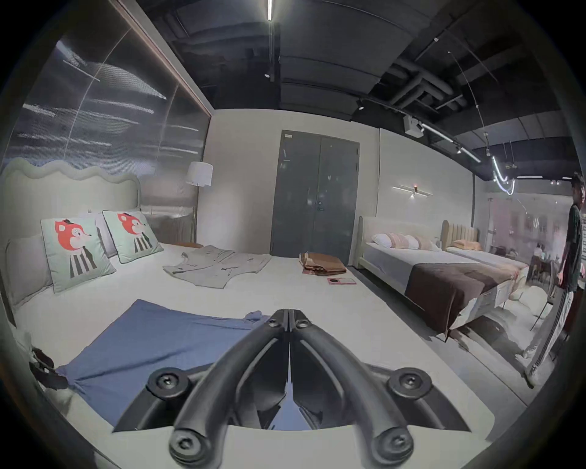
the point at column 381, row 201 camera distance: 300 cm.
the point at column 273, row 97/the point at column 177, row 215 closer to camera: The point at column 177, row 215.
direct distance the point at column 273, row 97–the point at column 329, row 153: 154 cm.
